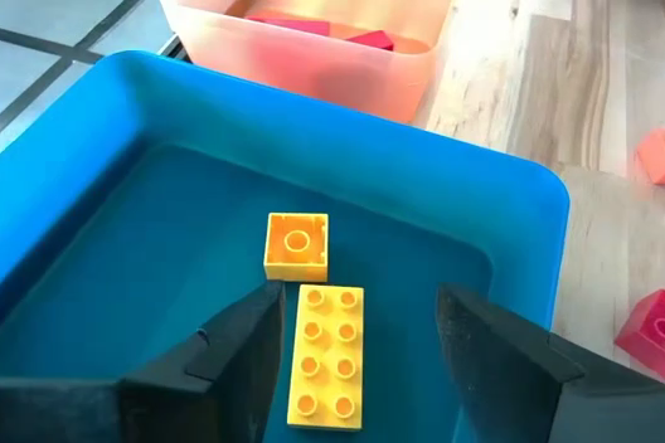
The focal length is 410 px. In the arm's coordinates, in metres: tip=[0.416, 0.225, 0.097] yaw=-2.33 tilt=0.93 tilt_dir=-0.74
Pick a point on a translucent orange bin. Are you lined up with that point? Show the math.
Translucent orange bin: pixel (301, 57)
Where the gripper would land if it went straight down: (361, 378)
Gap right in the image: about -0.028 m
Gap up in the image: about 0.183 m
Image right, in the arm's axes = (cos(yaw), sin(yaw)) = (cos(-2.33), sin(-2.33)) = (-0.688, -0.725)
Image up, in the arm's axes = (-sin(yaw), cos(yaw)) = (0.725, -0.688)
Move = gap right * image right + gap up * image up = -0.028 * (-0.688, -0.725) + 0.183 * (0.725, -0.688) = (0.152, -0.106) m
Goal = tip + move = (0.416, 0.225) + (0.152, -0.106) = (0.568, 0.119) m
Length of the move = sqrt(0.152^2 + (-0.106)^2) = 0.185 m
Lined up (within 0.02 m)? 0.185 >= 0.02, so no
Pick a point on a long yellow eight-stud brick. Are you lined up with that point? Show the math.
Long yellow eight-stud brick: pixel (328, 355)
Where the gripper would land if it went straight down: (361, 378)
Gap right in the image: about -0.015 m
Gap up in the image: about 0.010 m
Image right, in the arm's axes = (cos(yaw), sin(yaw)) = (cos(-2.33), sin(-2.33)) = (-0.688, -0.725)
Image up, in the arm's axes = (-sin(yaw), cos(yaw)) = (0.725, -0.688)
Move = gap right * image right + gap up * image up = -0.015 * (-0.688, -0.725) + 0.010 * (0.725, -0.688) = (0.018, 0.004) m
Goal = tip + move = (0.416, 0.225) + (0.018, 0.004) = (0.434, 0.229) m
Length of the move = sqrt(0.018^2 + 0.004^2) = 0.018 m
Lined up (within 0.02 m)? 0.018 < 0.02, so yes
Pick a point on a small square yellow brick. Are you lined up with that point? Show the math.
Small square yellow brick: pixel (297, 246)
Where the gripper would land if it went straight down: (361, 378)
Gap right in the image: about -0.031 m
Gap up in the image: about 0.069 m
Image right, in the arm's axes = (cos(yaw), sin(yaw)) = (cos(-2.33), sin(-2.33)) = (-0.688, -0.725)
Image up, in the arm's axes = (-sin(yaw), cos(yaw)) = (0.725, -0.688)
Move = gap right * image right + gap up * image up = -0.031 * (-0.688, -0.725) + 0.069 * (0.725, -0.688) = (0.071, -0.025) m
Goal = tip + move = (0.416, 0.225) + (0.071, -0.025) = (0.487, 0.200) m
Length of the move = sqrt(0.071^2 + (-0.025)^2) = 0.075 m
Lined up (within 0.02 m)? 0.075 >= 0.02, so no
